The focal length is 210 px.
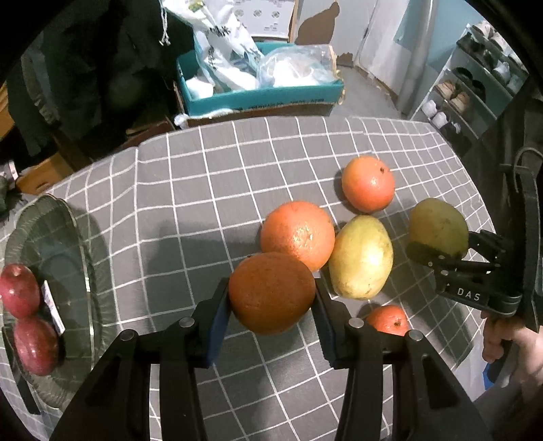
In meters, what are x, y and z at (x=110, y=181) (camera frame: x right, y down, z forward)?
(-0.186, -0.055, 0.185)

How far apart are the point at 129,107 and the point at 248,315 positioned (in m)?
0.640

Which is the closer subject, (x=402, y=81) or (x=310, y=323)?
(x=310, y=323)

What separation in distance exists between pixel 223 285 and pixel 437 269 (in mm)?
172

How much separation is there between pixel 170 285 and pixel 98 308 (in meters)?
0.093

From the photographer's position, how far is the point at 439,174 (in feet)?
0.948

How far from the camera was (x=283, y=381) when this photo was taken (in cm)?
14.5

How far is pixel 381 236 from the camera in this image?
15.8 centimetres

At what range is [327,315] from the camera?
80mm

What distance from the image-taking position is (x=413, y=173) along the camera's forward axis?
0.281m

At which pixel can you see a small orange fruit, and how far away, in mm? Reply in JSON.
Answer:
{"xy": [388, 320], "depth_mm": 149}

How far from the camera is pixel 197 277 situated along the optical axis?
0.548 feet

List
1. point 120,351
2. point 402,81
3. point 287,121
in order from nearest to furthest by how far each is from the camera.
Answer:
point 120,351, point 287,121, point 402,81

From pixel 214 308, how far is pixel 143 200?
0.152 meters

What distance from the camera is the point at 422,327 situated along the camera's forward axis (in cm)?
17.6

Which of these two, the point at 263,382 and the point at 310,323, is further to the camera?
the point at 310,323

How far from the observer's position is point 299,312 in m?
0.091

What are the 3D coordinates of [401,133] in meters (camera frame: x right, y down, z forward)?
(0.243, -0.176, 0.298)
